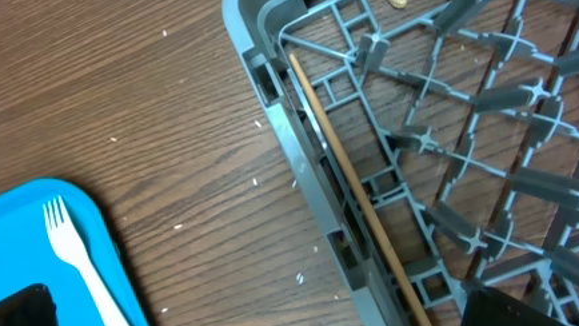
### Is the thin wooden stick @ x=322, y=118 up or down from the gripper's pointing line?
Move the gripper down.

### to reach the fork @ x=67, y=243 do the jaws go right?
No

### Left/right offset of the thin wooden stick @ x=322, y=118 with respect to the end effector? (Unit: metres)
Approximately 0.04 m right.

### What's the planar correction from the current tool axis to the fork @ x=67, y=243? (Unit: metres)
You'd move 0.15 m left and 0.13 m down.

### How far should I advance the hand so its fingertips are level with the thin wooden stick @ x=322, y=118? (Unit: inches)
Around 8 in to go.

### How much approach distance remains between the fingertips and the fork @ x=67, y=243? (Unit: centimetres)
Roughly 20 cm ahead of the tips.

